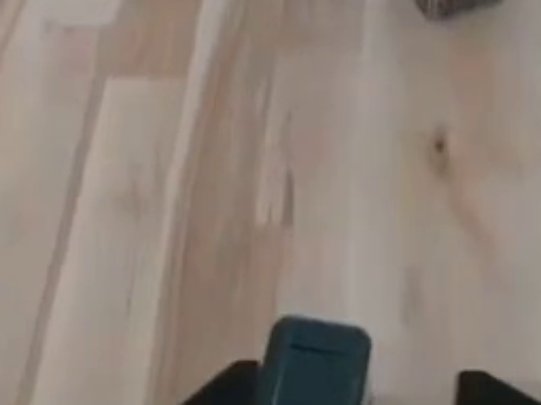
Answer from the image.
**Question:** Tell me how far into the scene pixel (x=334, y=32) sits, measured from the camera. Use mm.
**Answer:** 367 mm

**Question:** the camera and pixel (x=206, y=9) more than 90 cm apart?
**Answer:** Nope

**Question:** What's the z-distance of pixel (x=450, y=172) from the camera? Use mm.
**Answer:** 319 mm

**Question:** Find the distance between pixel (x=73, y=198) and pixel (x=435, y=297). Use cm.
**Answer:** 17.8 cm

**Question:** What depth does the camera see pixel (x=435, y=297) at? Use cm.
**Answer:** 29.1 cm

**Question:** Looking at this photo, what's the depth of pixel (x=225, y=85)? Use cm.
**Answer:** 35.9 cm

